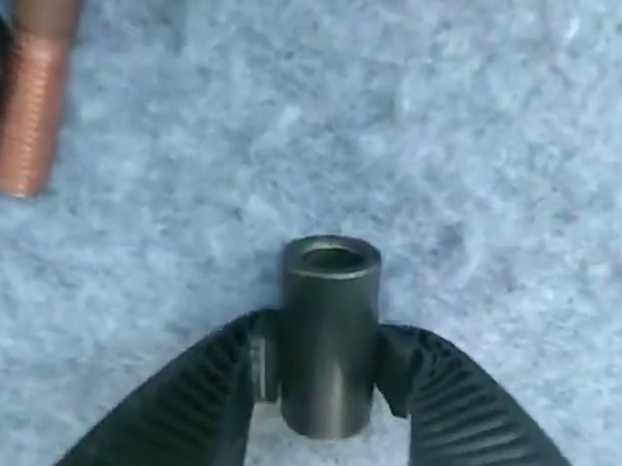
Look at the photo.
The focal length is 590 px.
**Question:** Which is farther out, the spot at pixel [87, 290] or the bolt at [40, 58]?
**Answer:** the spot at pixel [87, 290]

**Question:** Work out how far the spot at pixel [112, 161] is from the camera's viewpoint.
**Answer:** about 122mm

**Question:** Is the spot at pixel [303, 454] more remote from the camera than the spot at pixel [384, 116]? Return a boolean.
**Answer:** true

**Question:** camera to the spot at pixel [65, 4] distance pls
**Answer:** about 107mm

